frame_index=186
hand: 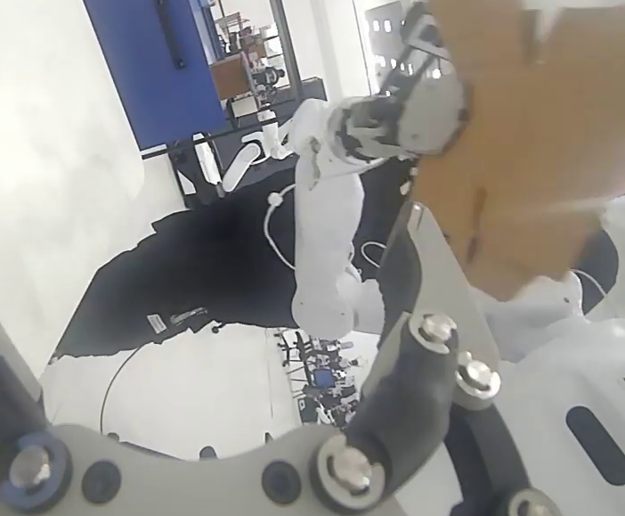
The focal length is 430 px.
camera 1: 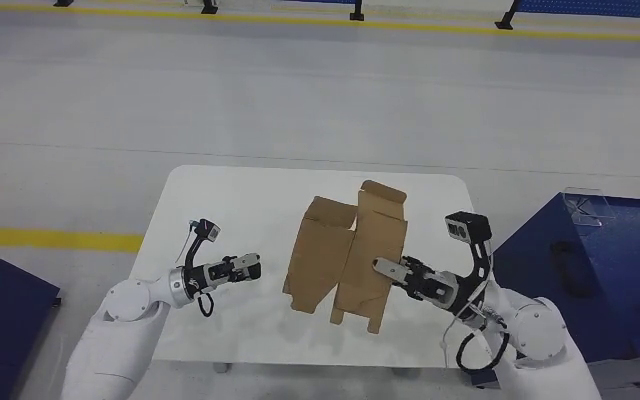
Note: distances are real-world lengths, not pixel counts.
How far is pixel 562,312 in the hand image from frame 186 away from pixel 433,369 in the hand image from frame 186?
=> 58.2 cm
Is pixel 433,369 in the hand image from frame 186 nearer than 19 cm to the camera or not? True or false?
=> True
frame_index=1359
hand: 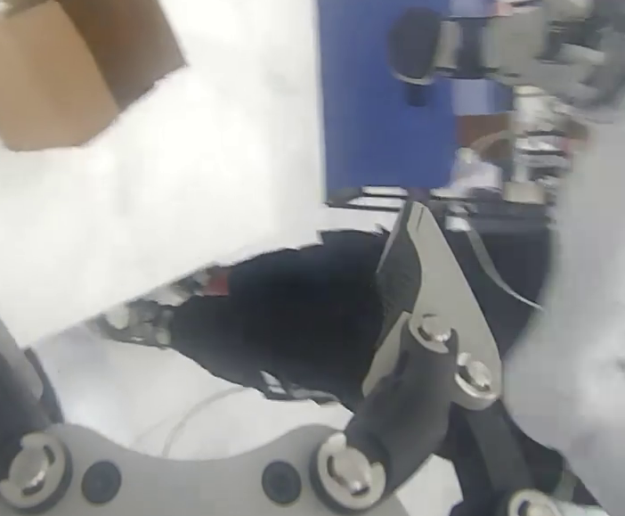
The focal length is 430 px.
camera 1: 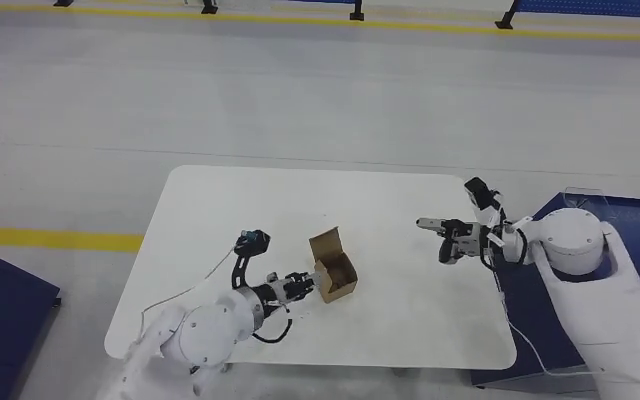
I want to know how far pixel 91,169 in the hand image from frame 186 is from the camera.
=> 48.4 cm
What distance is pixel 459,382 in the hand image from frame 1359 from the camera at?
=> 9.2 cm
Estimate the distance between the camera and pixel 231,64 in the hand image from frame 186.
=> 86.0 cm
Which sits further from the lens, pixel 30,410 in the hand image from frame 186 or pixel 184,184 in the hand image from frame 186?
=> Pixel 184,184 in the hand image from frame 186
